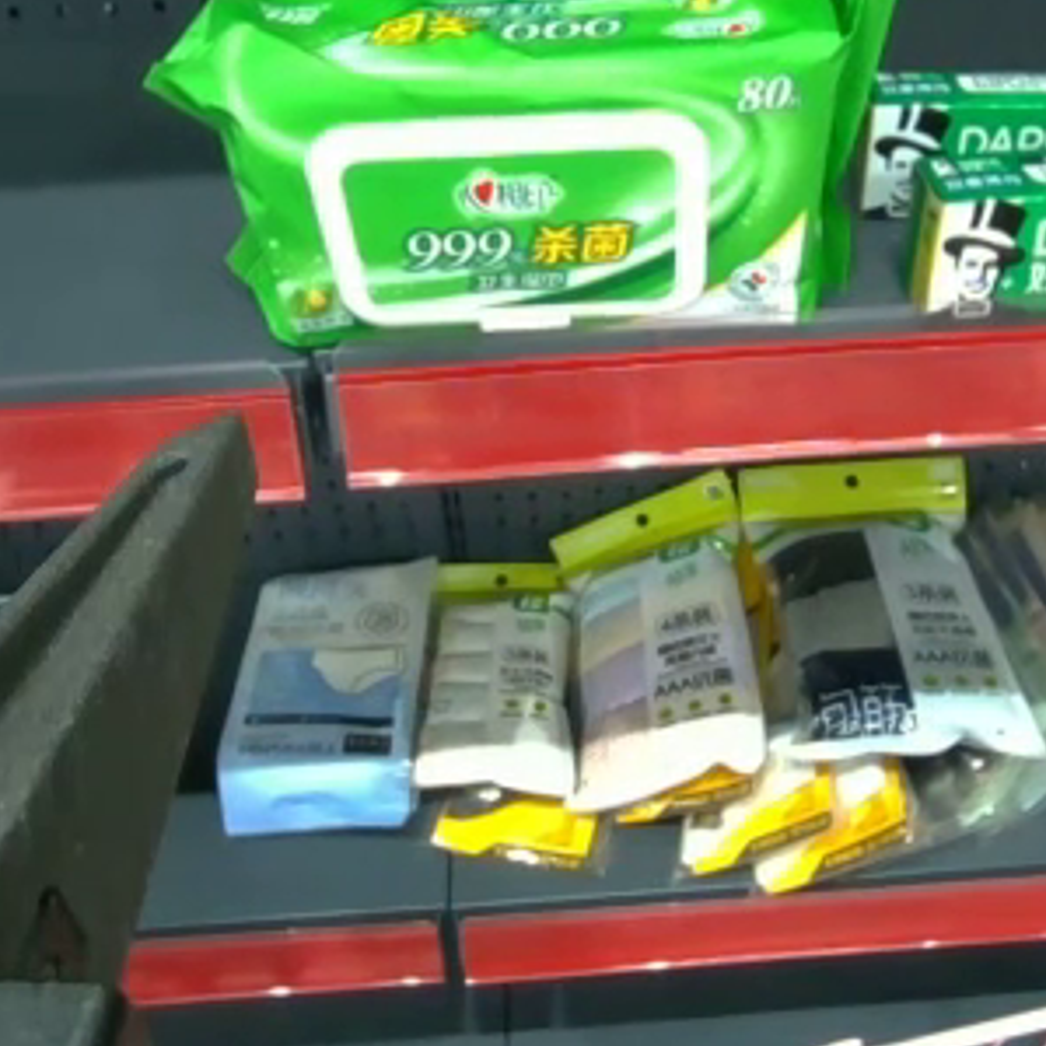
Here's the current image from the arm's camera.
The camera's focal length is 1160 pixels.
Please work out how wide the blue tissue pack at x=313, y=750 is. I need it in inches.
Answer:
4.7
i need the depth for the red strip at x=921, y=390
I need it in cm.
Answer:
40.0
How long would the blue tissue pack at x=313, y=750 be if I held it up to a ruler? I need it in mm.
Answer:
177
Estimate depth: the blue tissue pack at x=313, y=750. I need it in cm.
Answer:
71.8
